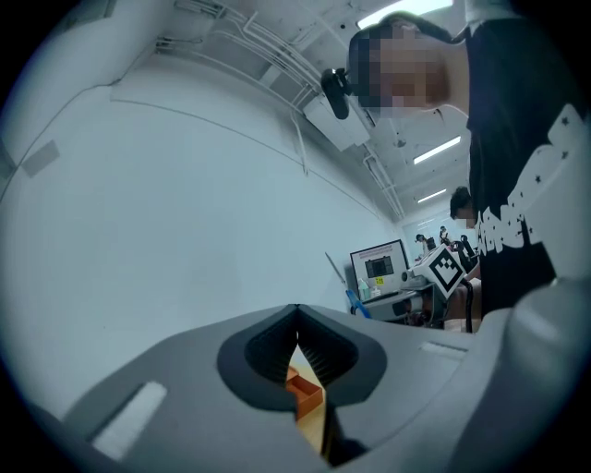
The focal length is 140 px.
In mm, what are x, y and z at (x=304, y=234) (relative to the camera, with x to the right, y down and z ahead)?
(64, -17, 982)

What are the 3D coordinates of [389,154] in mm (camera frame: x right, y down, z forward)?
(2497, -2181, 2983)

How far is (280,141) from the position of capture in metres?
1.19

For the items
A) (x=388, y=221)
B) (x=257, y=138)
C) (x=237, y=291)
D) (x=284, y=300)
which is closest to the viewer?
(x=237, y=291)

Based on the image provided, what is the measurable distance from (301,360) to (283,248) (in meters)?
0.65

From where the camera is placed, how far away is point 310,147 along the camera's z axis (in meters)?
1.67

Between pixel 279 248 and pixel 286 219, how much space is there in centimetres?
21.8

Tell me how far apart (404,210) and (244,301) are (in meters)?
7.39

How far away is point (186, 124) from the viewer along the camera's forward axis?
57.6cm

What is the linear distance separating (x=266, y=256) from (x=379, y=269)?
2.775 ft

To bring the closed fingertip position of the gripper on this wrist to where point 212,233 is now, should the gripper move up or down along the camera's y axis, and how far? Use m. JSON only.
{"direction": "up", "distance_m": 0.068}

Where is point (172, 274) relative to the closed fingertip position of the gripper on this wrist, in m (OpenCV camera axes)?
(-0.458, 0.087, 0.294)

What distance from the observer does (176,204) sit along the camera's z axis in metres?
0.48

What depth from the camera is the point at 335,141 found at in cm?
180.5

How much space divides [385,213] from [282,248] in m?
4.84

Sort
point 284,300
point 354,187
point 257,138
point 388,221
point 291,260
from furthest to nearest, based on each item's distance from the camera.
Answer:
point 388,221
point 354,187
point 257,138
point 291,260
point 284,300

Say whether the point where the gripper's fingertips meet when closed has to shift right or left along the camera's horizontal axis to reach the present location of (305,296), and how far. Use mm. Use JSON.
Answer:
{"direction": "right", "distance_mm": 51}

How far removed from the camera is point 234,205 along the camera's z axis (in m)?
0.68

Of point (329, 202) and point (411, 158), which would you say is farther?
point (411, 158)

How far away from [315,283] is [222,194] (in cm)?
77.0

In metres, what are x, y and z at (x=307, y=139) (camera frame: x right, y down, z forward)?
(0.178, -1.358, 1.724)

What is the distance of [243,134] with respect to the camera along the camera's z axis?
2.887ft

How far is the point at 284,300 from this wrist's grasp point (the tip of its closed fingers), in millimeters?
651

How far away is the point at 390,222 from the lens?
458.0 centimetres

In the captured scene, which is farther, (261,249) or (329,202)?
(329,202)

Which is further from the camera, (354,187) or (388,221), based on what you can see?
(388,221)

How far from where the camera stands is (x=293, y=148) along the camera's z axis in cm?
131.8
